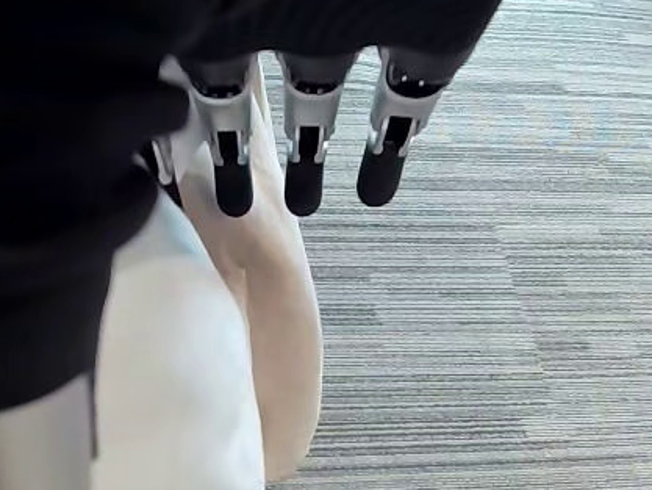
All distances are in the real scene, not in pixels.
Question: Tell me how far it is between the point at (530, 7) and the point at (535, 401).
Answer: 877 mm.

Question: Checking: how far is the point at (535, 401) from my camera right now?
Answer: 663 mm.

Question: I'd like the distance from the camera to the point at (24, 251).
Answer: 50 mm.

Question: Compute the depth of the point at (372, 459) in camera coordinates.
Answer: 571 mm.

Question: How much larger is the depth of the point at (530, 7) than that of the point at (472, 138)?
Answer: 239 mm.

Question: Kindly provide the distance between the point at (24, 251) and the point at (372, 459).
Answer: 588 mm.

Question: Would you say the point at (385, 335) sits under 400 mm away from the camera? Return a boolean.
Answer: False

